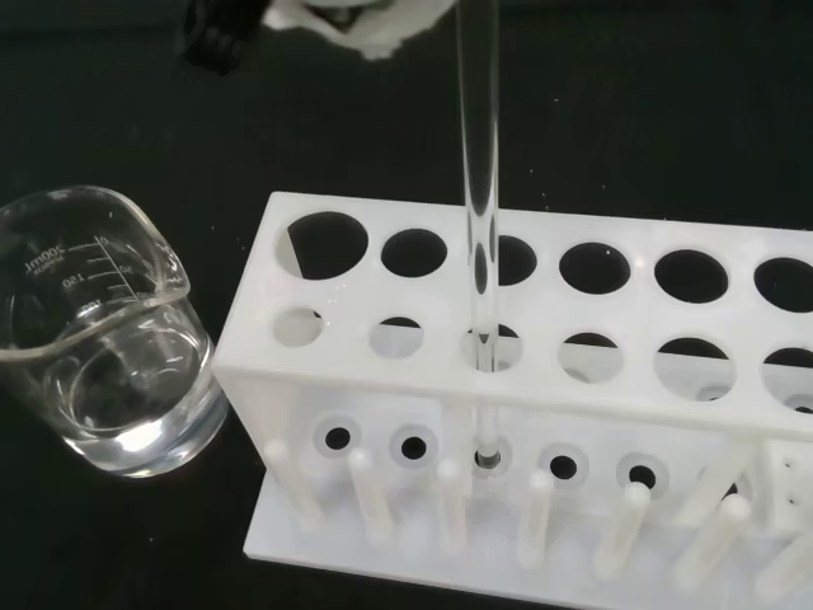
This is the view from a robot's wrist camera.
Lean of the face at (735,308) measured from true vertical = 90 degrees
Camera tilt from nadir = 34 degrees
